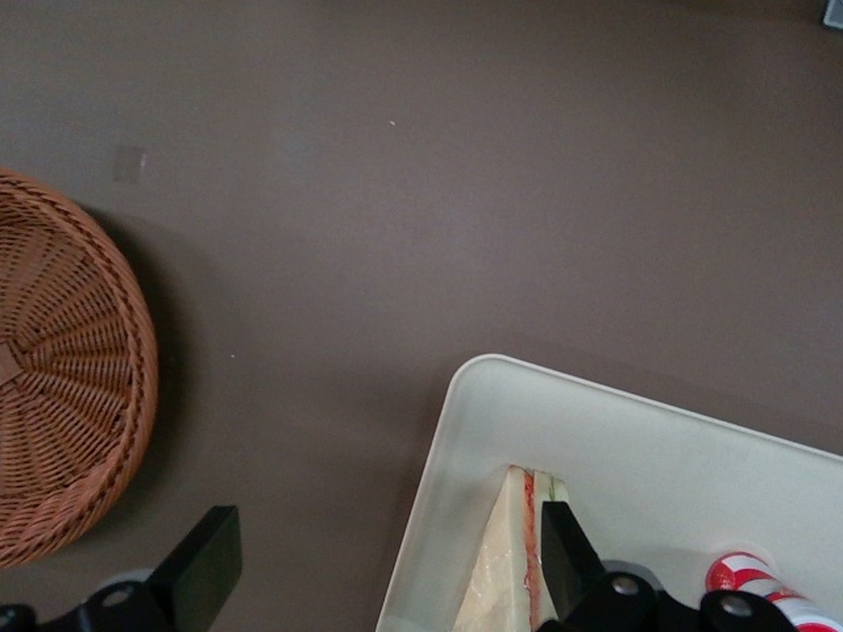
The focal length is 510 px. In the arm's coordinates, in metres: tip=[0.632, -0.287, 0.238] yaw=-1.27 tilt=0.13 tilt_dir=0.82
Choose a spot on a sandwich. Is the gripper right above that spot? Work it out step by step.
Sandwich: at (509, 573)
Spot straight below the gripper: (428, 374)
Gap right in the picture ~ 0.057 m
Gap up in the picture ~ -0.127 m
Picture right, in the arm's axes = (cos(yaw), sin(yaw)) = (cos(-1.27), sin(-1.27)) = (0.296, -0.955)
Picture up, in the arm's axes = (-sin(yaw), cos(yaw)) = (0.955, 0.296)
Move = gap right * picture right + gap up * picture up = 0.057 * (0.296, -0.955) + (-0.127) * (0.955, 0.296) = (-0.104, -0.092) m
Goal = tip + move = (0.632, -0.287) + (-0.104, -0.092) = (0.528, -0.379) m
Length of the move = sqrt((-0.104)**2 + (-0.092)**2) = 0.139 m
Lined up (within 0.02 m)? 0.139 >= 0.02, so no
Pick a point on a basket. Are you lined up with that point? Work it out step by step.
Basket: at (66, 396)
Spot straight below the gripper: (428, 374)
Gap right in the picture ~ -0.286 m
Gap up in the picture ~ -0.016 m
Picture right, in the arm's axes = (cos(yaw), sin(yaw)) = (cos(-1.27), sin(-1.27)) = (0.296, -0.955)
Picture up, in the arm's axes = (-sin(yaw), cos(yaw)) = (0.955, 0.296)
Move = gap right * picture right + gap up * picture up = -0.286 * (0.296, -0.955) + (-0.016) * (0.955, 0.296) = (-0.100, 0.268) m
Goal = tip + move = (0.632, -0.287) + (-0.100, 0.268) = (0.532, -0.019) m
Length of the move = sqrt((-0.100)**2 + 0.268**2) = 0.286 m
Lined up (within 0.02 m)? 0.286 >= 0.02, so no
